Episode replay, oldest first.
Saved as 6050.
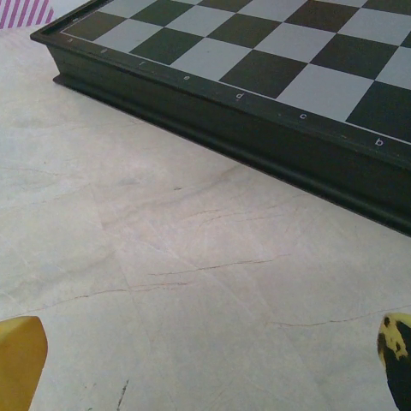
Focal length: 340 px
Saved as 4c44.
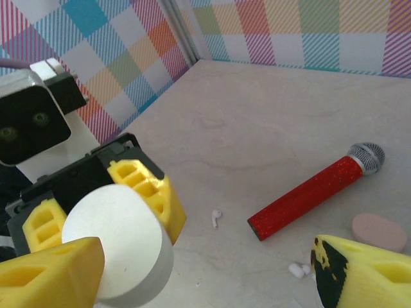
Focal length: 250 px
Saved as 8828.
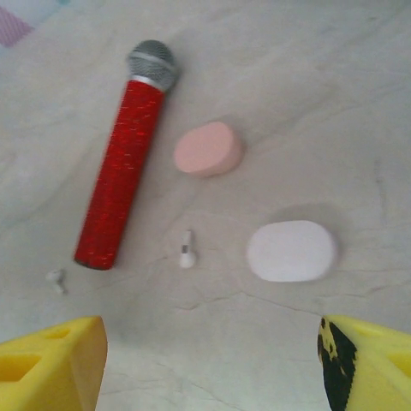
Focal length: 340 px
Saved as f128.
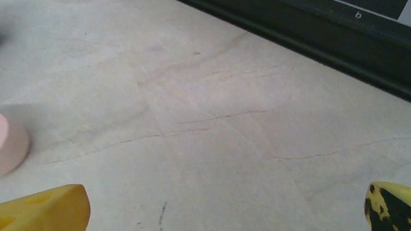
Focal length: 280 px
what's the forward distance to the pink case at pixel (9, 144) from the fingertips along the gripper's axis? 72 millimetres.
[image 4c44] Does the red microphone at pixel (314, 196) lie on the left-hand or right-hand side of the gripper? My answer: right.
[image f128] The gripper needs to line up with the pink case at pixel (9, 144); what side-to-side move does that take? About 134 millimetres left, I think.
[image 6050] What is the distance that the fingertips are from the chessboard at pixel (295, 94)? Looks like 145 millimetres.
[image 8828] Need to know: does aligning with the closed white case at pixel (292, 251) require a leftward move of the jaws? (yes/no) No
